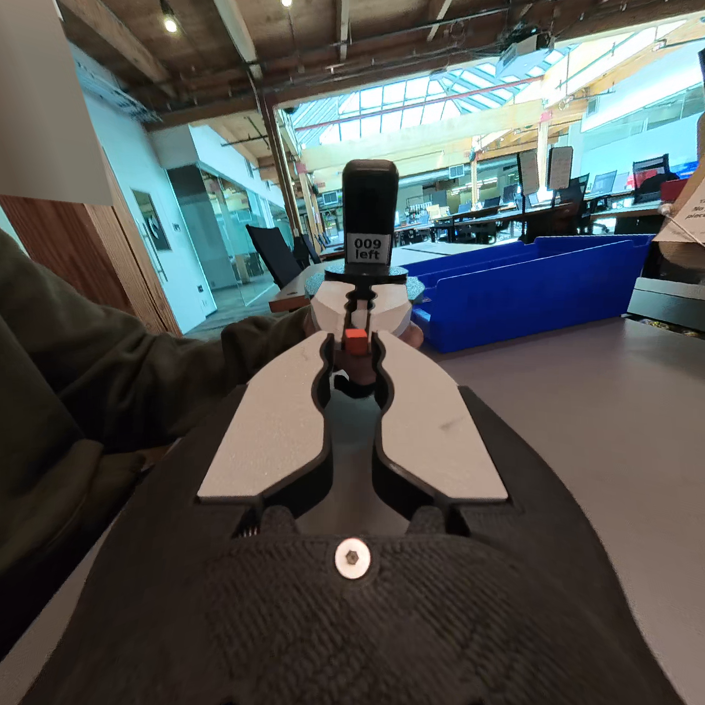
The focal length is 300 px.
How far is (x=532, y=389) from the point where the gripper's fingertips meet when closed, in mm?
234

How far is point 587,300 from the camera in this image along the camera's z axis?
391mm

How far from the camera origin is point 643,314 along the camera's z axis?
1.321 ft

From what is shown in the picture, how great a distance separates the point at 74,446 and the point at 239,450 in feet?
1.071

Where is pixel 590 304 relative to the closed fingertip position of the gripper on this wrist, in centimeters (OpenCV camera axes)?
(31.8, -5.7, 25.0)

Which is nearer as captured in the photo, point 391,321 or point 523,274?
point 391,321

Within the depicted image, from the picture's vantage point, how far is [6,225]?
2217mm

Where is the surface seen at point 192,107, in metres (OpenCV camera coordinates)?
(-2.322, -3.573, 4.306)

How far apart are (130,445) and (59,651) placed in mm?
374

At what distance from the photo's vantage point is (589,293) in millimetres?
386

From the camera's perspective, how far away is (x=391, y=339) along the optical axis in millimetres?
119

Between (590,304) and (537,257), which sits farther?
(537,257)

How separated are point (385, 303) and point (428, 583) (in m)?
0.153

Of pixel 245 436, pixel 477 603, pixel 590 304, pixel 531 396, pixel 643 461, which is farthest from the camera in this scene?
pixel 590 304

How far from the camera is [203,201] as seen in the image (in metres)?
4.968

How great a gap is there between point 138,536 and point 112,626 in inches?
0.54

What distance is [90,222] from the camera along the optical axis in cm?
67.5

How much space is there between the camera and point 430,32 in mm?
4090

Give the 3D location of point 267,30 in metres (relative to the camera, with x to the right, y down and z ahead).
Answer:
(-1.081, -4.076, 3.746)

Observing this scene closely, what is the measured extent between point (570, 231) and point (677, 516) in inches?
158.50

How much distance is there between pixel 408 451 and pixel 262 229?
150.4 cm

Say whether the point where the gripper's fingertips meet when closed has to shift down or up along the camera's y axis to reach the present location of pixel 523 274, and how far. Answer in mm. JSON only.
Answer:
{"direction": "up", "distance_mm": 87}

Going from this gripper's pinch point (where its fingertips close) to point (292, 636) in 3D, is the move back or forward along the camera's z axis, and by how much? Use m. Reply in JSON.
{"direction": "back", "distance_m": 0.103}

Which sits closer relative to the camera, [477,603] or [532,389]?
[477,603]

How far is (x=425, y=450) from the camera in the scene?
0.240 ft

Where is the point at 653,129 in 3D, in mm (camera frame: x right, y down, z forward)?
(4504, -3333, 4427)

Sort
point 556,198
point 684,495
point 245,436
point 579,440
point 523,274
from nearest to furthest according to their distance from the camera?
point 245,436
point 684,495
point 579,440
point 523,274
point 556,198
